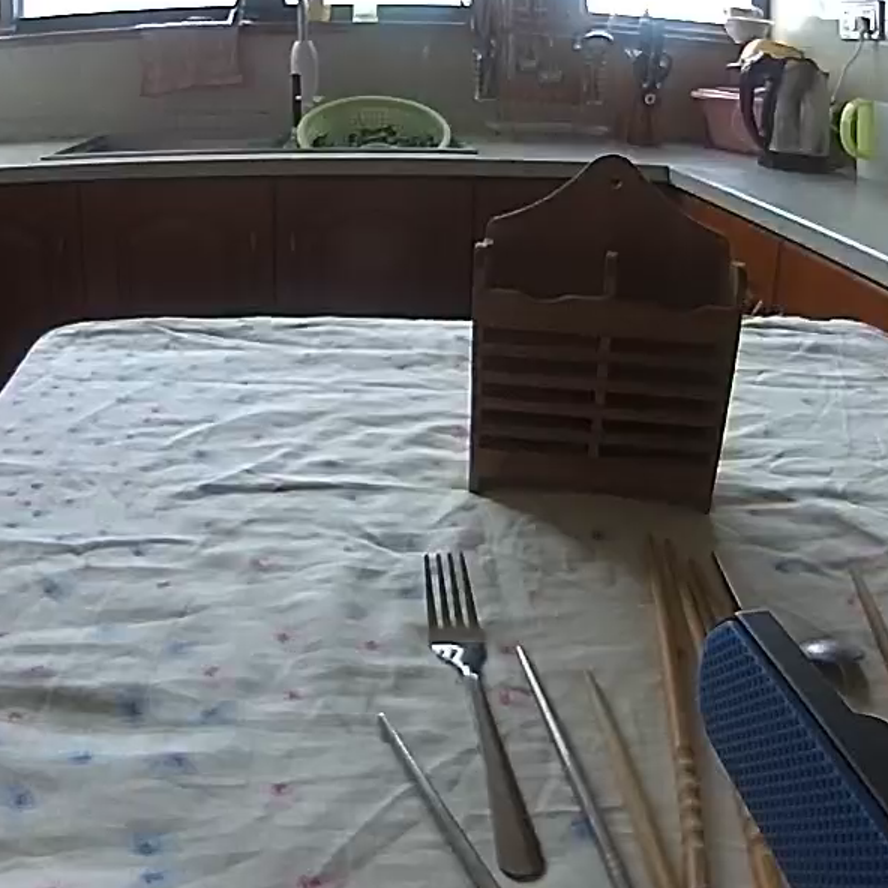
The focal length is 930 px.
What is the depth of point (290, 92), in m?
2.073
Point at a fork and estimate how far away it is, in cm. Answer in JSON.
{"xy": [459, 644], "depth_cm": 38.1}
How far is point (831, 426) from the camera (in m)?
0.581
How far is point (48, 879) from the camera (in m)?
0.252
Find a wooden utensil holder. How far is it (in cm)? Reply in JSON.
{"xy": [600, 299], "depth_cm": 47.1}
